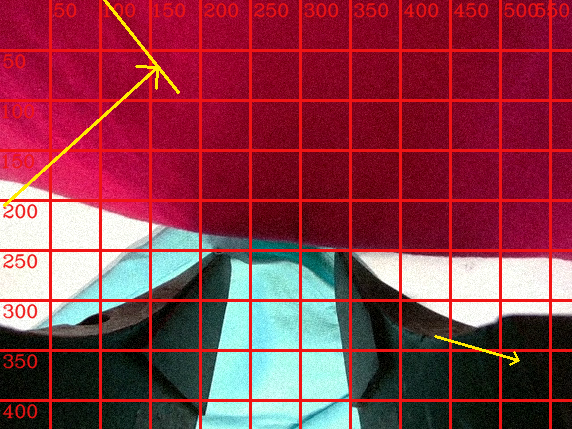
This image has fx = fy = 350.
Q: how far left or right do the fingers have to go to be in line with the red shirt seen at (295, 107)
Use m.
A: right: 0.006 meters
